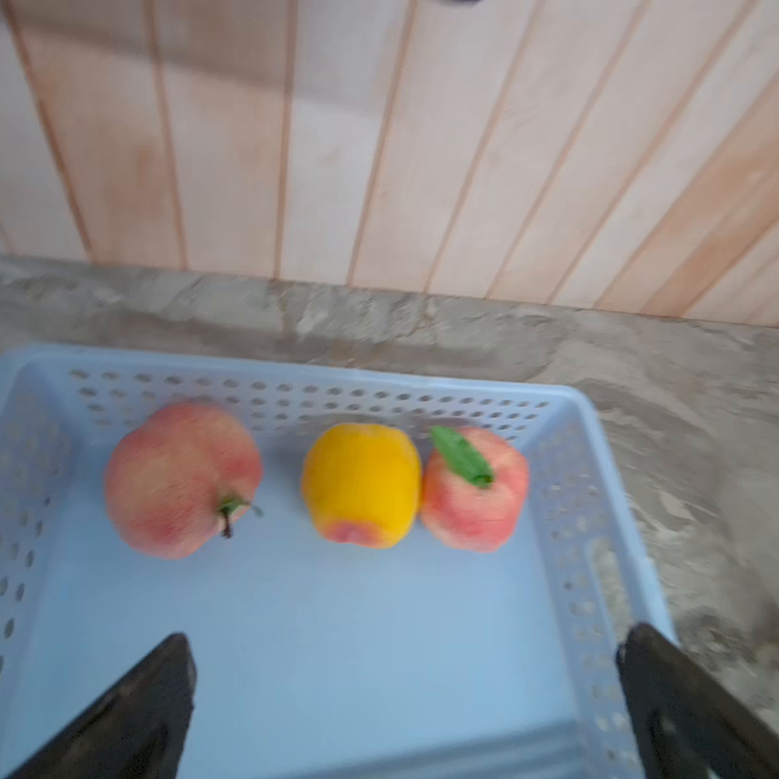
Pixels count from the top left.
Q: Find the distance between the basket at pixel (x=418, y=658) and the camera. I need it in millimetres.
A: approx. 266 mm
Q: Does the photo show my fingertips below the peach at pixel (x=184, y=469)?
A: yes
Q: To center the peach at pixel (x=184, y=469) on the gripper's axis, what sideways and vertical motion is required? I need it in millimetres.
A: 111 mm to the left and 39 mm down
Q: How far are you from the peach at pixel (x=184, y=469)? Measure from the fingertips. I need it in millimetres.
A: approx. 165 mm
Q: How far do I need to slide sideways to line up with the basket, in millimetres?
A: 5 mm to the right
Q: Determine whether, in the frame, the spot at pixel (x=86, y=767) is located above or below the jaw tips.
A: below
